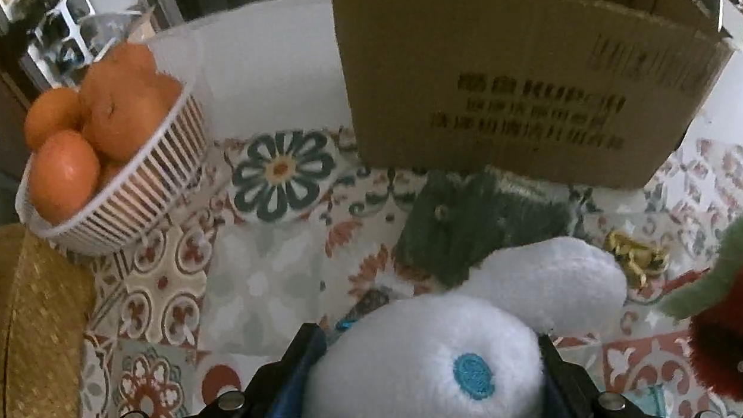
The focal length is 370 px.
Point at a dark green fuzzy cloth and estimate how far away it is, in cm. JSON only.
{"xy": [459, 220], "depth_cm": 22.7}
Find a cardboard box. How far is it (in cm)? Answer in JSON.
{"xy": [555, 59], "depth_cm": 17.2}
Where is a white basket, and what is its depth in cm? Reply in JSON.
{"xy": [142, 193], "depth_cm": 23.3}
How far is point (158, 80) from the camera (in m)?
0.28
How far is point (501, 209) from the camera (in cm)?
22.3
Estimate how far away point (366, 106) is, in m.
0.22
